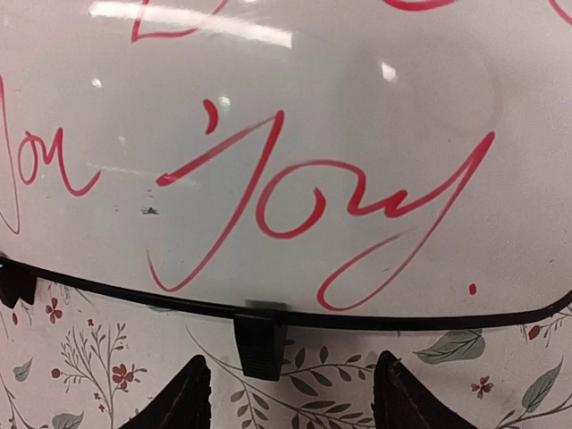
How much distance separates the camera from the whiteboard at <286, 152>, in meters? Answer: 0.070 m.
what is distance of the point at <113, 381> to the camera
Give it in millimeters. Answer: 116 mm.
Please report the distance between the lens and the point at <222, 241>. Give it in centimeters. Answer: 8.4 cm.
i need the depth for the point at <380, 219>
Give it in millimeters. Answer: 74 mm.
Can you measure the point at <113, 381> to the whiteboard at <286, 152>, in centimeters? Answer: 13.6 cm.
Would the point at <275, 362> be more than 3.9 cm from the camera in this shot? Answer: Yes.
